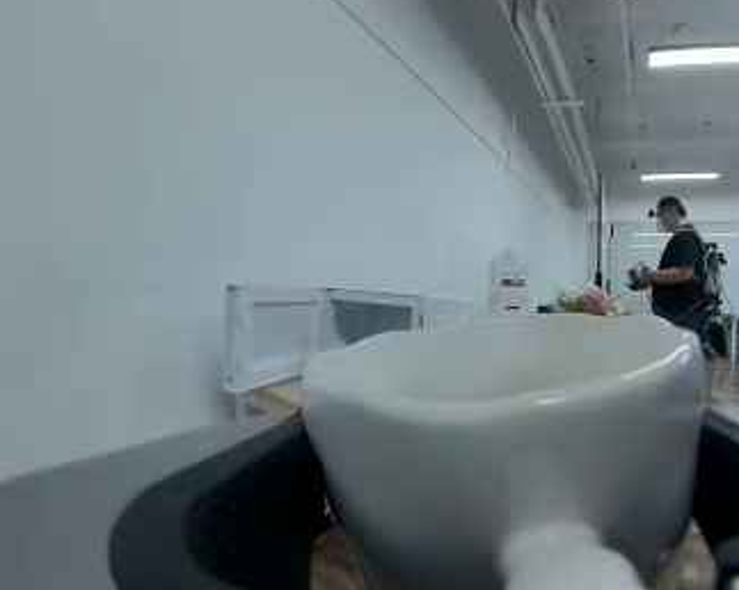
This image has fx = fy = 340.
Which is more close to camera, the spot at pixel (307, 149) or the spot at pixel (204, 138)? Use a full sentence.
The nearer to the camera, of the spot at pixel (307, 149) and the spot at pixel (204, 138), is the spot at pixel (204, 138).
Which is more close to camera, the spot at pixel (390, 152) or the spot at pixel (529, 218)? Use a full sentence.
The nearer to the camera, of the spot at pixel (390, 152) and the spot at pixel (529, 218), is the spot at pixel (390, 152).
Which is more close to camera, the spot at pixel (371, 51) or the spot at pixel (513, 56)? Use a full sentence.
The nearer to the camera, of the spot at pixel (371, 51) and the spot at pixel (513, 56), is the spot at pixel (371, 51).
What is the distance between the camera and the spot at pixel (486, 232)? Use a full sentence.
The distance from the camera to the spot at pixel (486, 232) is 8.4 feet.
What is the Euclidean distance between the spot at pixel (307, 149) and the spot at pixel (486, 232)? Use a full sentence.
The segment joining the spot at pixel (307, 149) and the spot at pixel (486, 232) has a length of 5.6 feet.
